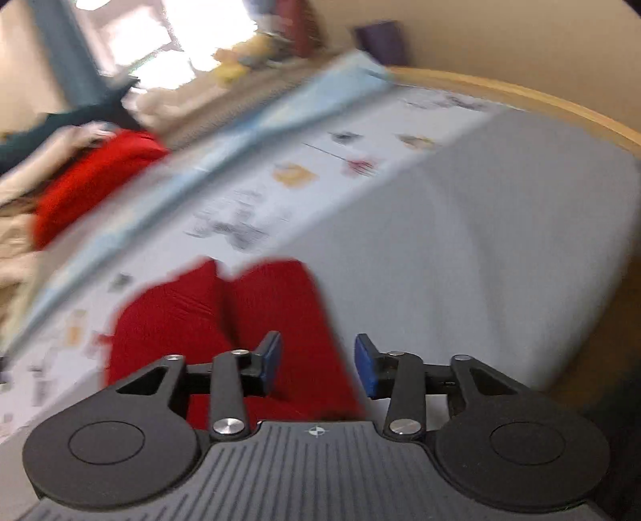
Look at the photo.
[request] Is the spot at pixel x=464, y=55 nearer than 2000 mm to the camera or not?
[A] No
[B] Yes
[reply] [B]
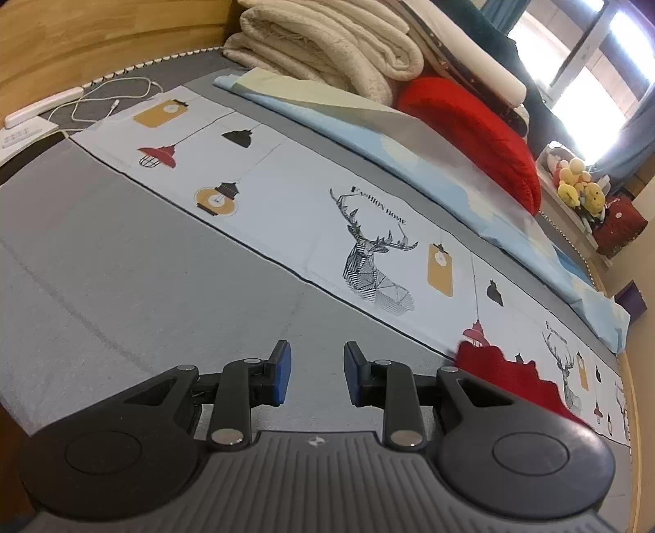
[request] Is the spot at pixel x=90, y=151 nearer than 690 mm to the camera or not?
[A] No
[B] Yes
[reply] [B]
